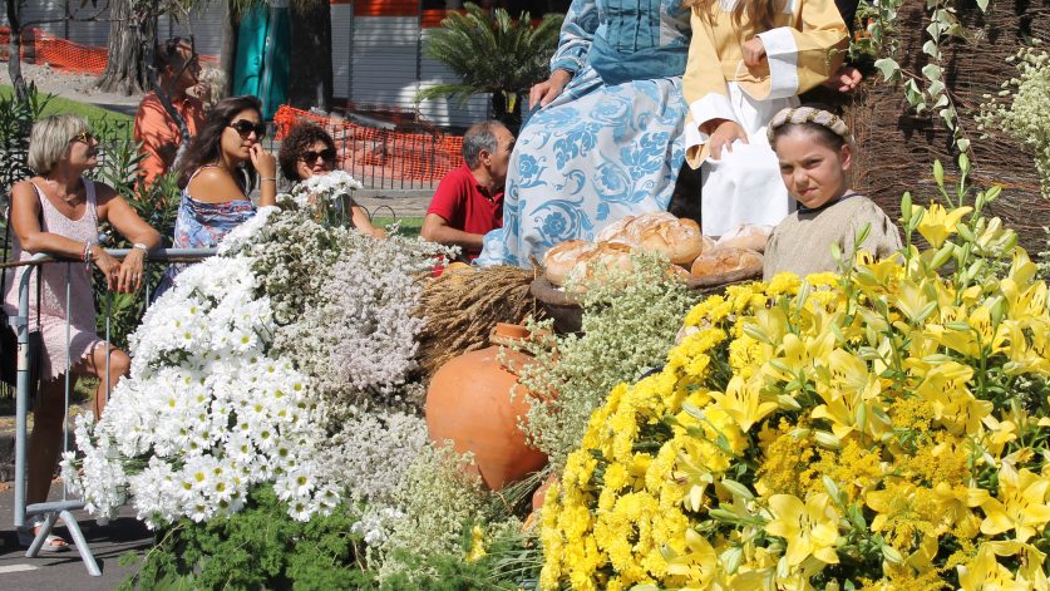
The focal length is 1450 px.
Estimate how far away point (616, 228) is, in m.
4.504
